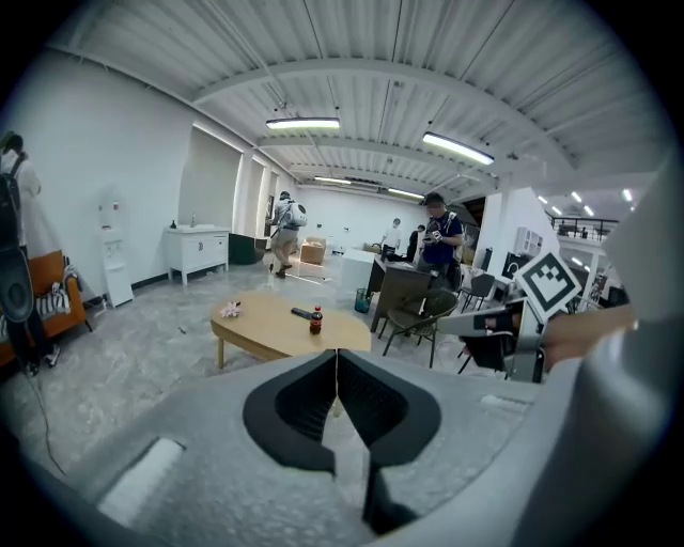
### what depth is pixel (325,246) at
about 4.77 m

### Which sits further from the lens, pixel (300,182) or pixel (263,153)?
pixel (300,182)

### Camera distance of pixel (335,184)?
about 5.08 m

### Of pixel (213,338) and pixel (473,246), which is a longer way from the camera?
pixel (473,246)

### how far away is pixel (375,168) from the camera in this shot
about 4.16 m

